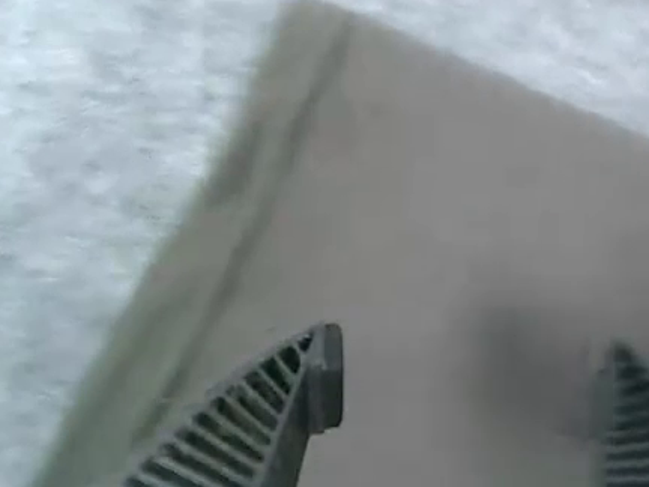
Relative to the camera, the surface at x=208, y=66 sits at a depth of 21 cm.
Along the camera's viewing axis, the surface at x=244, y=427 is 11 cm out.
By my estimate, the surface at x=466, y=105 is 19 cm from the camera.
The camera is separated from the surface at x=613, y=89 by 18 cm.
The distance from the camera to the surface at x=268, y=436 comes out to 10 cm.
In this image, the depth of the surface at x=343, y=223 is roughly 19 cm.
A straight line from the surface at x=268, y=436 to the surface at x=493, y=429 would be 9 cm long.
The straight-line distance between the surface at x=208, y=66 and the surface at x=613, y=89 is 12 cm.
